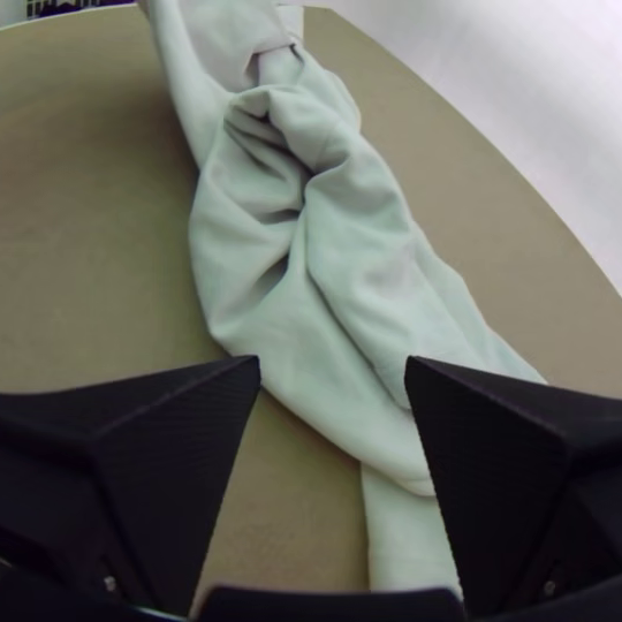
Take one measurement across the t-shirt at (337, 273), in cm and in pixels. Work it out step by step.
Actual size ≈ 12.9 cm
Opposite edges: (222, 346), (416, 224)
Size in pixels = √((416 - 222)² + (346 - 224)²) = 229 px
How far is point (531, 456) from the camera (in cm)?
4.8
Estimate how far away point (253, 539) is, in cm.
15.8
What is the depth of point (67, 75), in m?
0.314
